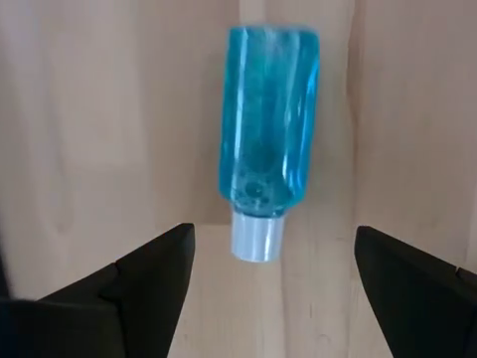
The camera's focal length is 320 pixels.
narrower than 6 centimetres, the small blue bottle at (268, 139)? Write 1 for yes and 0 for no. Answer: 1
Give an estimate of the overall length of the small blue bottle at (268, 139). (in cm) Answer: 9.0
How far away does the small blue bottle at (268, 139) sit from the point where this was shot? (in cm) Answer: 11.5
